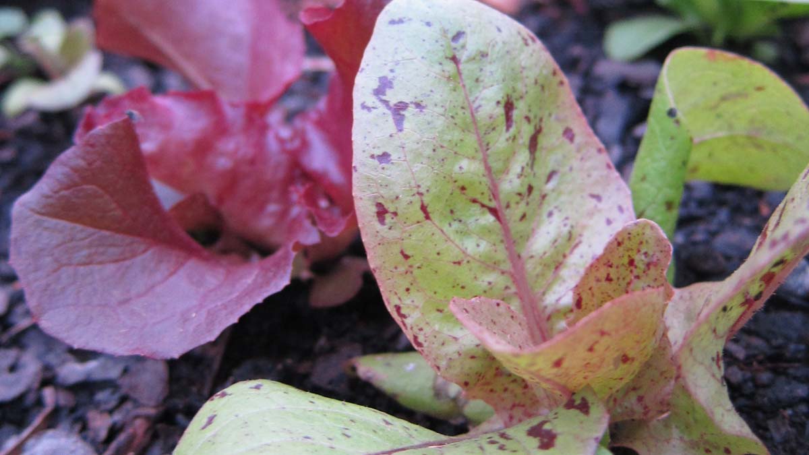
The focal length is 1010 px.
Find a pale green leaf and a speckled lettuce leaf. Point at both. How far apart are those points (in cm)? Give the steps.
Pale green leaf: pixel (368, 426), depth ≈ 14.1 cm
Speckled lettuce leaf: pixel (419, 387), depth ≈ 16.6 cm
Gap in the image plane ≈ 0.8 cm
Depth gap = 16.6 − 14.1 = 2.5 cm
Straight-line distance = √(gap in the image plane² + depth gap²) = √(0.8² + 2.5²) = 2.6 cm
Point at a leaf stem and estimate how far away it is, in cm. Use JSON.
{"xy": [508, 236], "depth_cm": 15.5}
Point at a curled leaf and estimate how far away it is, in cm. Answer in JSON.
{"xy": [124, 257], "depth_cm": 16.7}
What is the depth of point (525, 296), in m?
0.156
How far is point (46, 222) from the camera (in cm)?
16.3
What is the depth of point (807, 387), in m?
0.167
